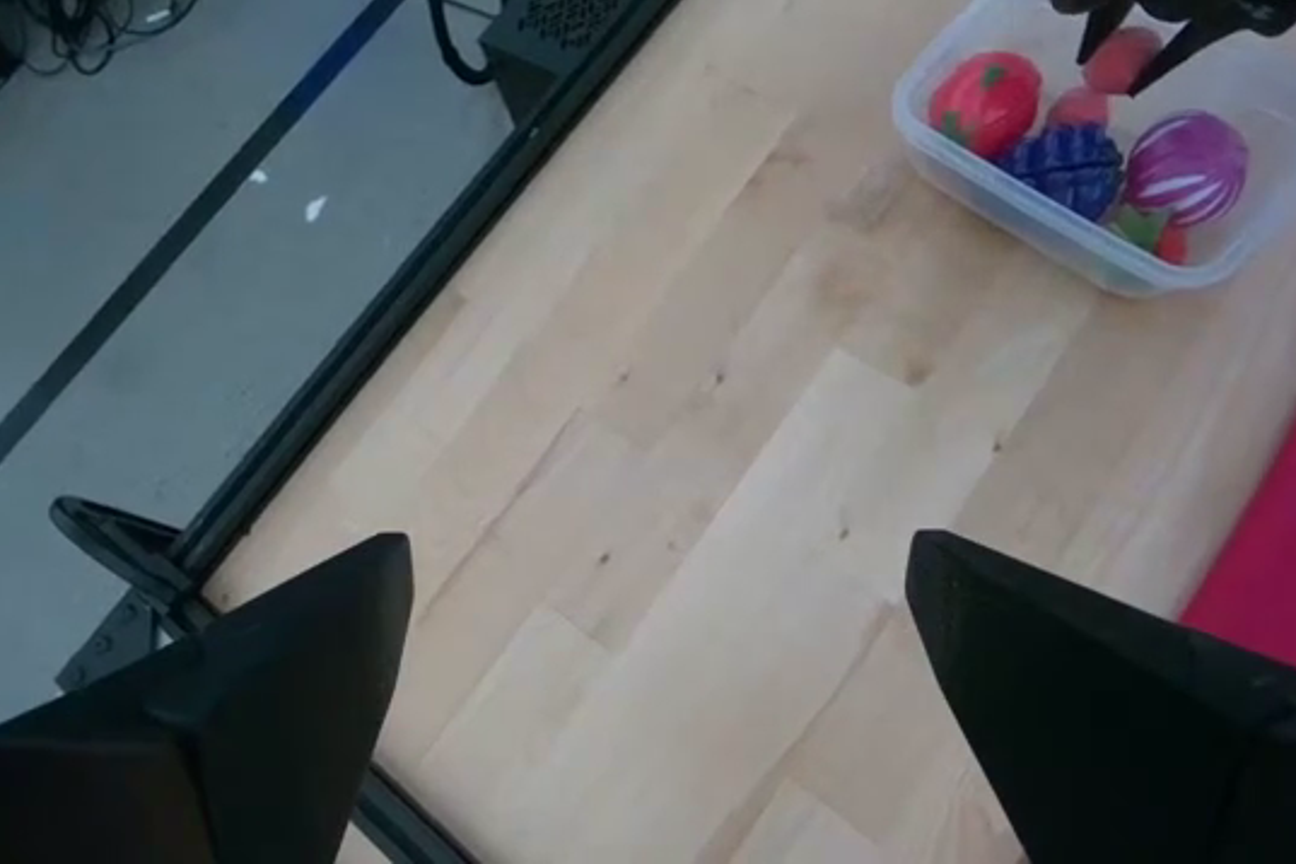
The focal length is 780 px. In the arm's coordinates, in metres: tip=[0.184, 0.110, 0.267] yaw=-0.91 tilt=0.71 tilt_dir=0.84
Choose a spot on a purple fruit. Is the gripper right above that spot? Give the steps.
Purple fruit: pixel (1186, 167)
Spot straight below the gripper: (712, 679)
Offset right in the picture ≈ 0.227 m
Offset up in the picture ≈ 0.217 m
Picture right, in the arm's axes = (cos(yaw), sin(yaw)) = (cos(-0.91), sin(-0.91)) = (0.614, -0.790)
Picture up, in the arm's axes = (-sin(yaw), cos(yaw)) = (0.790, 0.614)
Move = offset right × picture right + offset up × picture up = 0.227 × (0.614, -0.790) + 0.217 × (0.790, 0.614) = (0.311, -0.046) m
Goal = tip + move = (0.184, 0.110) + (0.311, -0.046) = (0.495, 0.064) m
Distance to move = √(0.311² + (-0.046)²) = 0.314 m
Lined up (within 0.02 m)? 0.314 ≥ 0.02, so no
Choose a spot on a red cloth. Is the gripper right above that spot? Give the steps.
Red cloth: pixel (1277, 599)
Spot straight below the gripper: (712, 679)
Offset right in the picture ≈ 0.242 m
Offset up in the picture ≈ 0.029 m
Picture right, in the arm's axes = (cos(yaw), sin(yaw)) = (cos(-0.91), sin(-0.91)) = (0.614, -0.790)
Picture up, in the arm's axes = (-sin(yaw), cos(yaw)) = (0.790, 0.614)
Move = offset right × picture right + offset up × picture up = 0.242 × (0.614, -0.790) + 0.029 × (0.790, 0.614) = (0.171, -0.173) m
Goal = tip + move = (0.184, 0.110) + (0.171, -0.173) = (0.355, -0.063) m
Distance to move = √(0.171² + (-0.173)²) = 0.243 m
Lined up (within 0.02 m)? 0.243 ≥ 0.02, so no
